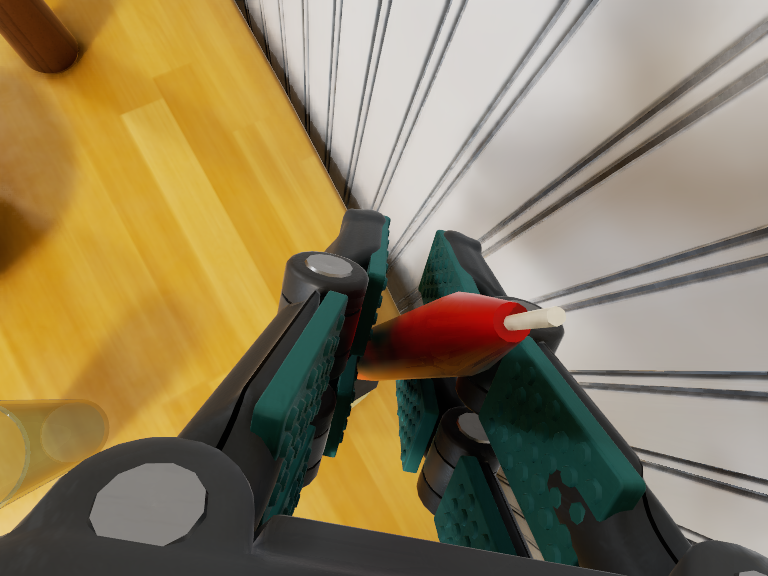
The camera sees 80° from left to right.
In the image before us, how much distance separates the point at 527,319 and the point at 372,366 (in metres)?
0.075

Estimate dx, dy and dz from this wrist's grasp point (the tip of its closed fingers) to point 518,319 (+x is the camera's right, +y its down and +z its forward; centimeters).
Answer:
(1.0, -0.7, -8.8)

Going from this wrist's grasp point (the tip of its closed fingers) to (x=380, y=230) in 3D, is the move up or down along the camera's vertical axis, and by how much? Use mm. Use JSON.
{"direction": "up", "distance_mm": 25}

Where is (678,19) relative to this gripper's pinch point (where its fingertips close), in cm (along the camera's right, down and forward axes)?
(8.2, -8.7, 0.3)

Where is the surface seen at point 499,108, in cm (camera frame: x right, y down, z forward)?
(5.6, -8.7, 22.3)

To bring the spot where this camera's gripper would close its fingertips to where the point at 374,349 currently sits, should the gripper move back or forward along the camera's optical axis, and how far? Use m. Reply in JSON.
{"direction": "back", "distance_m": 0.029}

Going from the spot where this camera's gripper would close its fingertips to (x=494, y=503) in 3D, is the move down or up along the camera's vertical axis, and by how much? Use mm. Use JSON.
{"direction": "down", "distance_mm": 30}

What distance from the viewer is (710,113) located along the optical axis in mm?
137

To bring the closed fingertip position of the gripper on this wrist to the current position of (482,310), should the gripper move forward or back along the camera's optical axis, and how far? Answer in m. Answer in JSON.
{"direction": "back", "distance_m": 0.081}

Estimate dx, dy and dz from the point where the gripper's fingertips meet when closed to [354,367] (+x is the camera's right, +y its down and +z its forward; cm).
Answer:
(-1.0, 1.0, -1.5)

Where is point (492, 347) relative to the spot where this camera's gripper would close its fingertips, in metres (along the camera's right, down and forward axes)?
(0.009, -0.004, -0.081)

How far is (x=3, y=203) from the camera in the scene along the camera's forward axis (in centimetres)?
45.6

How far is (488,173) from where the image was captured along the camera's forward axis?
26.0 centimetres

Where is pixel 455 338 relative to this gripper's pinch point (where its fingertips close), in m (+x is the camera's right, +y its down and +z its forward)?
(0.006, -0.004, -0.077)

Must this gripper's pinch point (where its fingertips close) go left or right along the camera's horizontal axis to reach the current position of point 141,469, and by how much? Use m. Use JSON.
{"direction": "left", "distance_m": 0.022}

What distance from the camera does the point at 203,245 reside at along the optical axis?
1.571 feet

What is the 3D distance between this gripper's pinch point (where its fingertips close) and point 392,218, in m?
0.335

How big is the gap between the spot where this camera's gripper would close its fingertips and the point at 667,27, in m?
0.119
